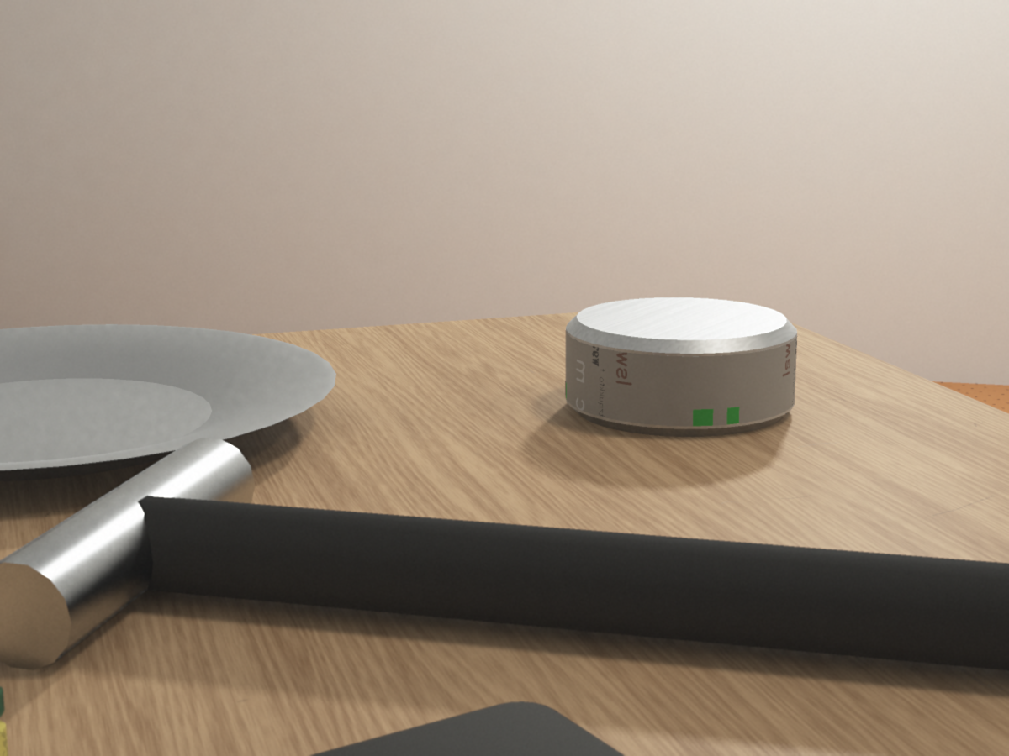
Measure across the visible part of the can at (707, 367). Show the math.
True span ≈ 8.3 cm
Endpoints: (565, 367), (795, 367)
Span in the image = 795 - 565 = 230 px
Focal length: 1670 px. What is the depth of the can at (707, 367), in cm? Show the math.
Distance from the camera = focal length × true span / span in the image = 1670 × 8.3 / 230 = 60.3 cm
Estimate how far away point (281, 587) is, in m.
0.422
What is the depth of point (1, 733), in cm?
30.0
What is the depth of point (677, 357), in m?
0.578
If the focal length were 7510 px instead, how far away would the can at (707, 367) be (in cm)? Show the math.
Distance from the camera = focal length × true span / span in the image = 7510 × 8.3 / 230 = 271.0 cm
